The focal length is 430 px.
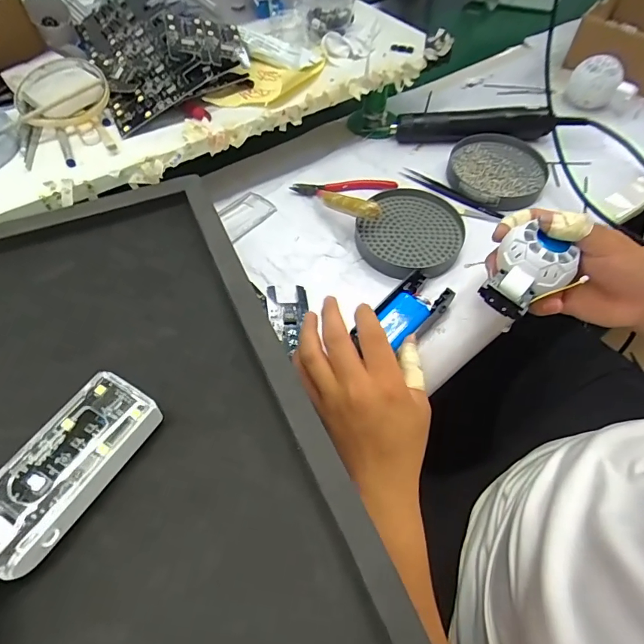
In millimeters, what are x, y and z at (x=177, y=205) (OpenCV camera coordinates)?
(-126, -102, 378)

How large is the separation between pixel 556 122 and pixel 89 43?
0.577 m

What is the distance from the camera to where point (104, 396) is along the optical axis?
26.4 cm

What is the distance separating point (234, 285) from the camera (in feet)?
1.076

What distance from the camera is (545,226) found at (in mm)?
345

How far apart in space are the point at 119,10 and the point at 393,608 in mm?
633

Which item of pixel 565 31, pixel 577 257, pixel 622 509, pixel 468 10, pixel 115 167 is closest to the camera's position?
pixel 622 509

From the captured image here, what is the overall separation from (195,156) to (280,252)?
0.410 ft

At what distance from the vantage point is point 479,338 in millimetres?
424

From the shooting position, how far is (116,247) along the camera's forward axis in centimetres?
36.0

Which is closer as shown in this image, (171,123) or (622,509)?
(622,509)

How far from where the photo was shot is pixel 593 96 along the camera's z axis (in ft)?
2.018

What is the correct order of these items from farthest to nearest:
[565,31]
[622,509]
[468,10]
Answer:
[468,10]
[565,31]
[622,509]

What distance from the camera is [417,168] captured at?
0.540 meters

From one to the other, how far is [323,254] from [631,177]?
0.427 m

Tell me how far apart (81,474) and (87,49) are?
48.5 cm

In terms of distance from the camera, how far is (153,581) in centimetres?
23.1

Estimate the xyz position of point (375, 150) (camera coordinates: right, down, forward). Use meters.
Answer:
(0.069, -0.224, 0.565)

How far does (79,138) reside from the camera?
416 millimetres

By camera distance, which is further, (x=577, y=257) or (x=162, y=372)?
(x=577, y=257)

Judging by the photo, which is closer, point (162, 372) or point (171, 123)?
point (162, 372)

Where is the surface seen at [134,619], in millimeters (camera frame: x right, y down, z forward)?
(-96, 152, 221)

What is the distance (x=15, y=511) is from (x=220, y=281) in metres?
0.186
